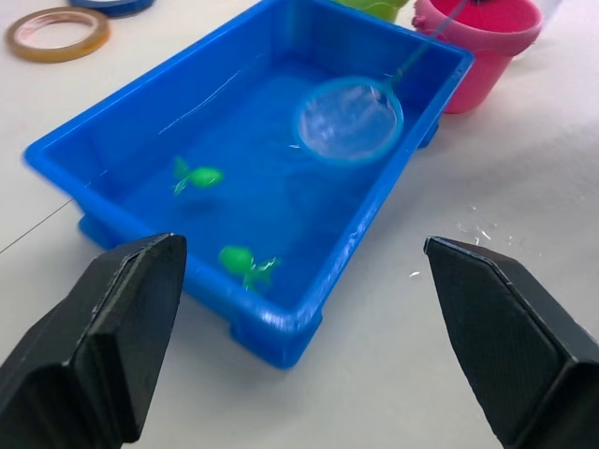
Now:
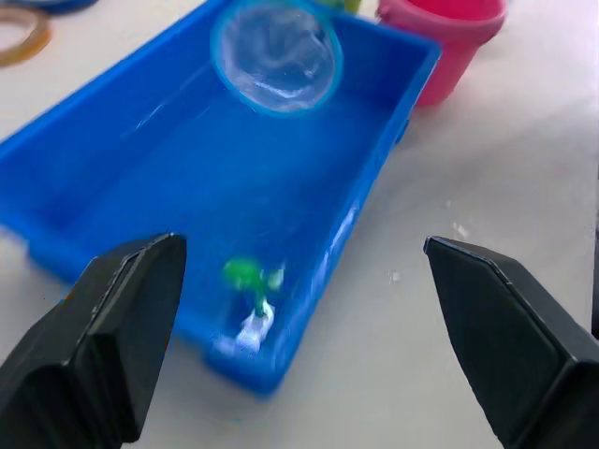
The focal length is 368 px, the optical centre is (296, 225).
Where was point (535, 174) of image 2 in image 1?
[564, 185]
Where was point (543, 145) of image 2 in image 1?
[574, 158]
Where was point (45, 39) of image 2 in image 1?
[105, 37]
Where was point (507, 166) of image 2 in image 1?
[535, 176]
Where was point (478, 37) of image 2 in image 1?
[511, 49]
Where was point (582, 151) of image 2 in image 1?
out of view
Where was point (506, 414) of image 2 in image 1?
on the gripper
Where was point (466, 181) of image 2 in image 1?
[491, 188]
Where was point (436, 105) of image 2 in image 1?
[467, 113]
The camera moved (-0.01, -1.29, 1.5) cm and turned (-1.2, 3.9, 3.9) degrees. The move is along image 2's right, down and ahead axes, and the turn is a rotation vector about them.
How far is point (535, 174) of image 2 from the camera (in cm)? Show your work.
Same point in image 1: (564, 185)
Lens distortion: small
Without the rotation = (564, 185) rotated by (1.2, -3.9, -3.9) degrees = (525, 163)
Disparity in y = 163 − 174 = -11 px
Pixels from centre = 163 − 225 = -62 px
Depth = (focal length × move down − pixels from centre × move ahead) ÷ disparity = (368 × (-1.29) − (-62) × 1.5) ÷ (-11) = (-474.72 − (-93)) ÷ (-11) = -381.72 ÷ (-11) = 34.7 cm
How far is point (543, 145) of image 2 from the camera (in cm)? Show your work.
Same point in image 1: (574, 158)
Lens distortion: small
Without the rotation = (574, 158) rotated by (1.2, -3.9, -3.9) degrees = (533, 136)
Disparity in x = 533 − 543 = -10 px
Pixels from centre = 533 − 296 = 237 px
Depth = (focal length × move right − pixels from centre × move ahead) ÷ disparity = (368 × (-0.01) − 237 × 1.5) ÷ (-10) = (-3.68 − 355.5) ÷ (-10) = -359.18 ÷ (-10) = 35.9 cm
